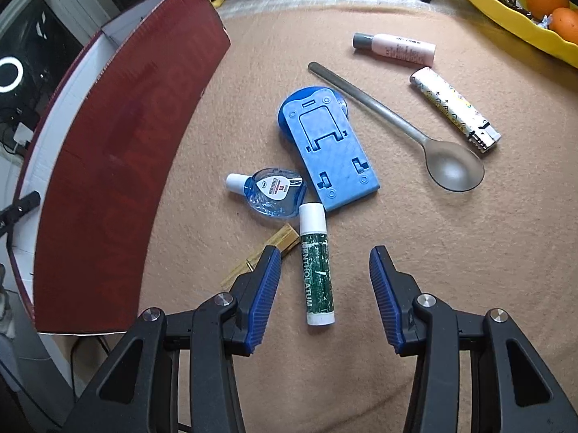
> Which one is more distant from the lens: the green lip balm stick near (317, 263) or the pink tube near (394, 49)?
pink tube
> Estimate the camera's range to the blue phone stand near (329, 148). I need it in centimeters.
15.3
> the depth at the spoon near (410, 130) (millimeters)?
158
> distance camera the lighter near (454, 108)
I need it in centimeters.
15.7
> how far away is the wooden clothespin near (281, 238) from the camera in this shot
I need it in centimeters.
14.3
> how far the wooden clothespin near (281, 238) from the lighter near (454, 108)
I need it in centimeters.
14.8
